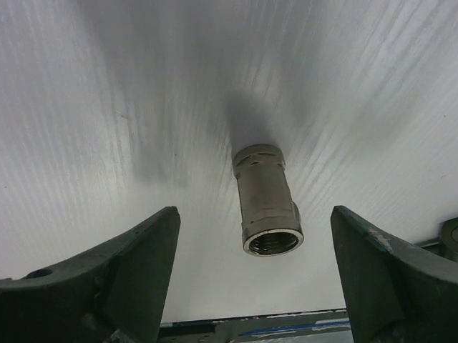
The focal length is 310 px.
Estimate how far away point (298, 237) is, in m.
0.13
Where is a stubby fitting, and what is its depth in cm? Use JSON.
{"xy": [272, 230], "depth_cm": 12.0}
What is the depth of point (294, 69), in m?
0.12
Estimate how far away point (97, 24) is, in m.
0.09
